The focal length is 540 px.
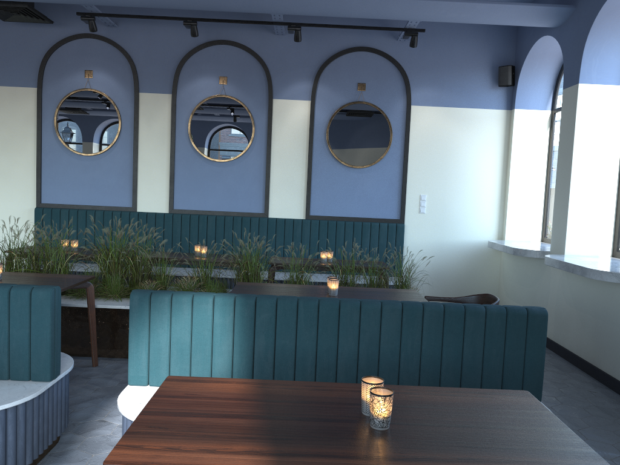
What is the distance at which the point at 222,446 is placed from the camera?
158 centimetres

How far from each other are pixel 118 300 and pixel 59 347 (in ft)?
6.29

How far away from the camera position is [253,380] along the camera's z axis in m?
2.13

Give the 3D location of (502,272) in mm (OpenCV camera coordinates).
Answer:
(2509, 525, 7007)

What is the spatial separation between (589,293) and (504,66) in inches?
128

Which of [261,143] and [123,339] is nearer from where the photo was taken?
[123,339]

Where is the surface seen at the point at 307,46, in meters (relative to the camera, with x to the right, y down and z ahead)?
(-0.03, -2.38, 6.86)

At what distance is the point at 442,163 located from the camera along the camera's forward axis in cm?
699

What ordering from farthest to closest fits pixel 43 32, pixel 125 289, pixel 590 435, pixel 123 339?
pixel 43 32, pixel 125 289, pixel 123 339, pixel 590 435

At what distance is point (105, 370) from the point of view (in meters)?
4.33

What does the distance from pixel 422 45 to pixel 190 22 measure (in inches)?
114

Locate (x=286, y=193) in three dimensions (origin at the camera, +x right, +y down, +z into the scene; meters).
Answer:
(-0.30, -0.51, 7.01)

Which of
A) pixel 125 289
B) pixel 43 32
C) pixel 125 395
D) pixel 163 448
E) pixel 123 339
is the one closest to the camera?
pixel 163 448

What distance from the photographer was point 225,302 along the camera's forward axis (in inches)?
110

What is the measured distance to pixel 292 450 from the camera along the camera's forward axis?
157 cm

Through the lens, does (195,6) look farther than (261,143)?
No

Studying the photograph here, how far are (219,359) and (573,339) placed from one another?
377 cm

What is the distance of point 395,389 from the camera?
211 centimetres

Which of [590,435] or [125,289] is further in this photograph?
[125,289]

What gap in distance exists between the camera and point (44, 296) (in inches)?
110

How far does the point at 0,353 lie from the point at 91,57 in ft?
16.7

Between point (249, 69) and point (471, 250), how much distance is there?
12.3 feet

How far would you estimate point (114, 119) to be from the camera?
22.7ft
